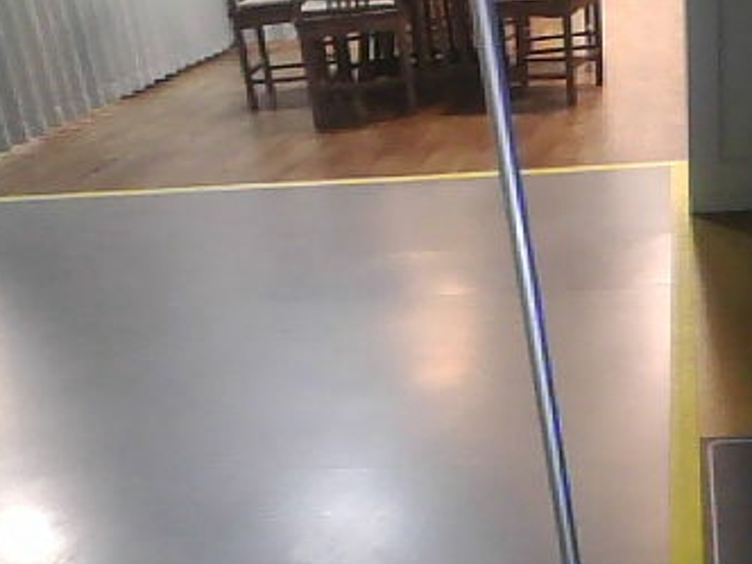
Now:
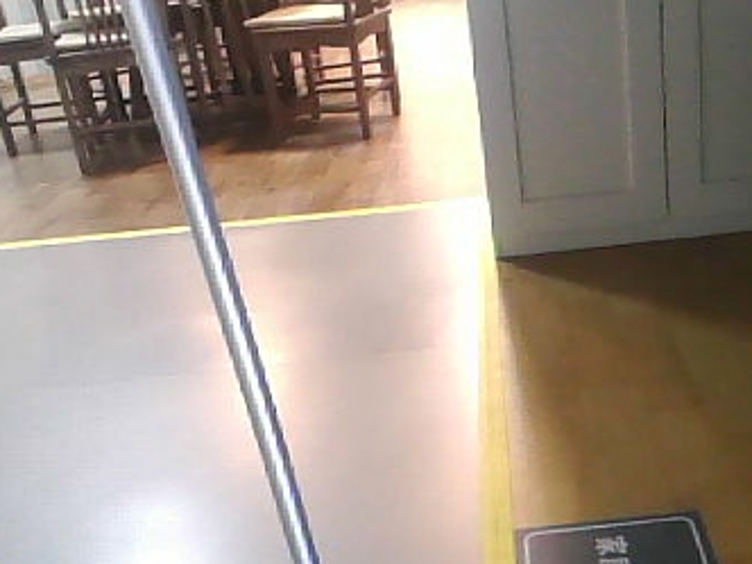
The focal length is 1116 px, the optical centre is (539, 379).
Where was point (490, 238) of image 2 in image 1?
[686, 196]
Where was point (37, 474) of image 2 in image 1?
[288, 368]
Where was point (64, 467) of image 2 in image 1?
[310, 364]
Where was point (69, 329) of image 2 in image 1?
[309, 256]
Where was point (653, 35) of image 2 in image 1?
out of view
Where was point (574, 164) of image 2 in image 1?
out of view
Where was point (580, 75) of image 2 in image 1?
out of view
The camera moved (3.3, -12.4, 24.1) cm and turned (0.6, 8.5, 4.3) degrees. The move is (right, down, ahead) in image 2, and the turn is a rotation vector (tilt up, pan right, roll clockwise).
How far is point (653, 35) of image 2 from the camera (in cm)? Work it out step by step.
Same point in image 1: out of view, so can't triangulate
Depth ≈ 271.9 cm
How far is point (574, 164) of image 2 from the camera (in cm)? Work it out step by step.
Same point in image 1: out of view, so can't triangulate
Depth ≈ 285.1 cm
